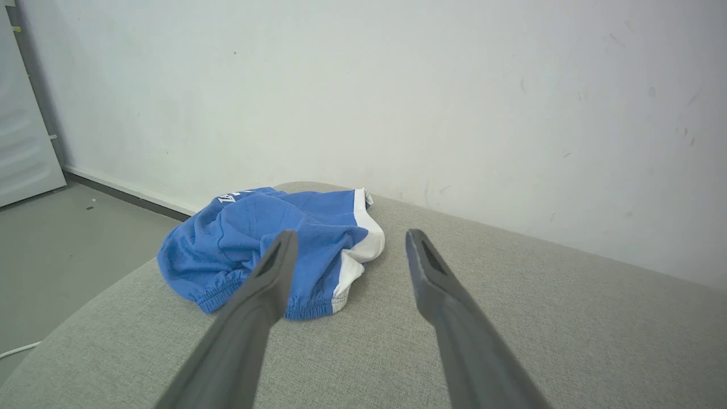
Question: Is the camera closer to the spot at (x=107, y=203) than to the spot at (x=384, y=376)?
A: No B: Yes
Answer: A: No

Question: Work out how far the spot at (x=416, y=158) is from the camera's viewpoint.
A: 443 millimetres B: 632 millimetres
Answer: B: 632 millimetres

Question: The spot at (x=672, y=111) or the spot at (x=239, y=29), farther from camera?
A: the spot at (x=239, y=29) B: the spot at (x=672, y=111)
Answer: A: the spot at (x=239, y=29)

